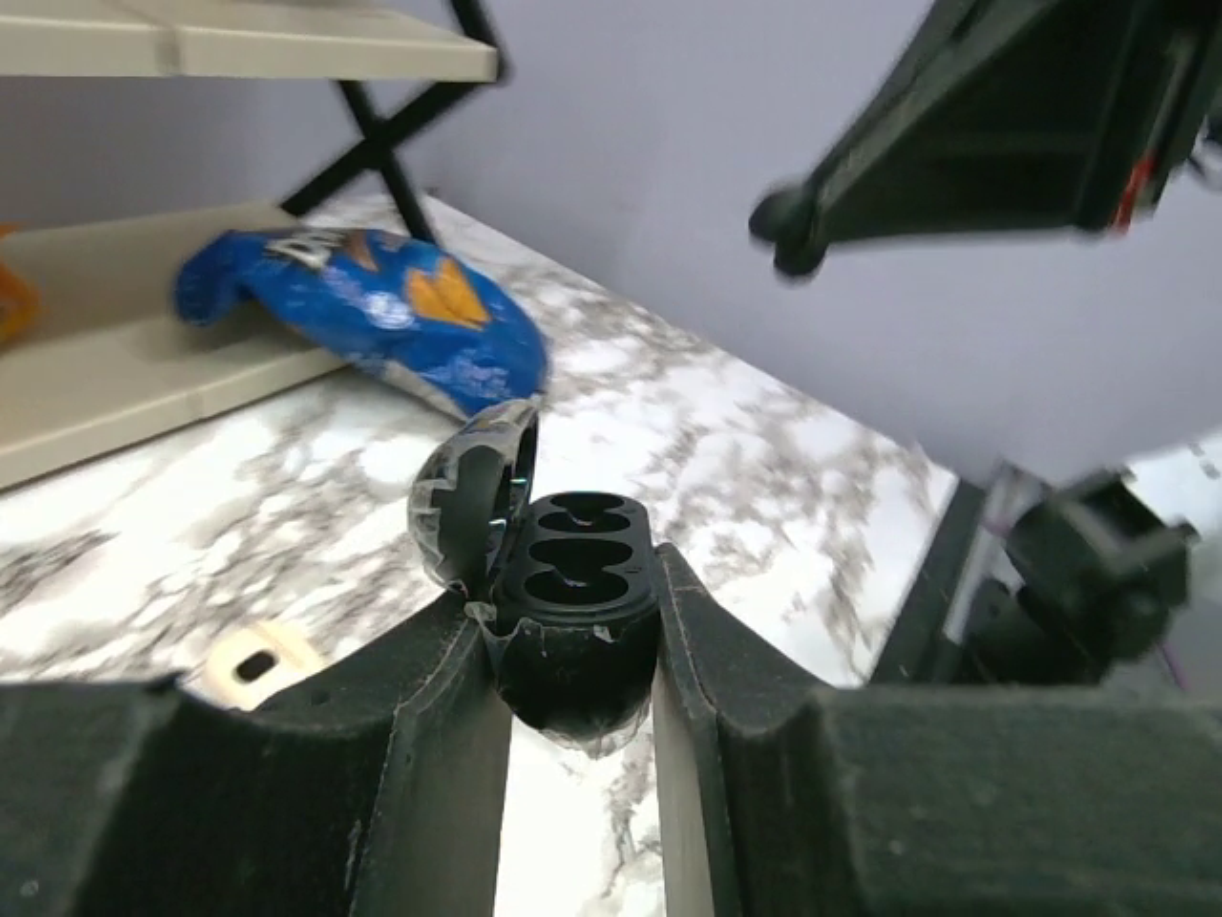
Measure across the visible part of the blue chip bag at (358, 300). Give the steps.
Actual size ≈ 24.5 cm
Opposite edges: (204, 247), (547, 366)
Size in the image = √((547 - 204)² + (366 - 247)²) = 363 px
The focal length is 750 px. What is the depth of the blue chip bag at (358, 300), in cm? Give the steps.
Depth = focal length × actual size / size in the image = 750 × 24.5 / 363 = 50.6 cm
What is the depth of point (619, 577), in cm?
11.3
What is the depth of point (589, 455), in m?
0.574
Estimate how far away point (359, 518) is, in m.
0.458
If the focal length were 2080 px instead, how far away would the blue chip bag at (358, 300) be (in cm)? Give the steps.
Depth = focal length × actual size / size in the image = 2080 × 24.5 / 363 = 140.4 cm
